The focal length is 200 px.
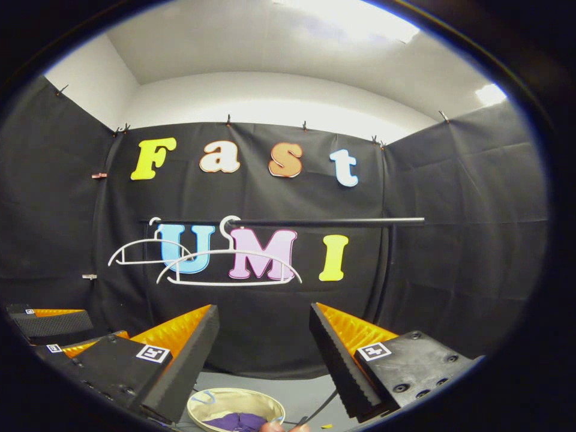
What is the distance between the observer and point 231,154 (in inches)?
34.30

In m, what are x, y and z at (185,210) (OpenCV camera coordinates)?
(-0.464, -0.029, 0.783)

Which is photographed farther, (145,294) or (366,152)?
(366,152)

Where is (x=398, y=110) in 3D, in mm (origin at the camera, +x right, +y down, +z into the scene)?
(1102, -1133, 1338)

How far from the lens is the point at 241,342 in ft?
2.471

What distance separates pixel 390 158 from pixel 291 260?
3.064 feet

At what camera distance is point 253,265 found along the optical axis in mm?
803

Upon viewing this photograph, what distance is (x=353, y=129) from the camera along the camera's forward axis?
1091 mm

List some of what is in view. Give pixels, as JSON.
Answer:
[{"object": "purple clothes", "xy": [240, 422]}, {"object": "rail", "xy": [321, 222]}, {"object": "hamper", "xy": [231, 399]}]

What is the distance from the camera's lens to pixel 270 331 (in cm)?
79.5

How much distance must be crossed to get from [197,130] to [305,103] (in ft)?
2.397

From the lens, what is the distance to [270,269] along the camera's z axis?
0.816 metres

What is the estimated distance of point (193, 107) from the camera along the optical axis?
91.5 cm

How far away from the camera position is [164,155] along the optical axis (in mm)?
807

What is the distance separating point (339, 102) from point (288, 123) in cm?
53.8

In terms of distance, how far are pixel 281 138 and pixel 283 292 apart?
2.851ft
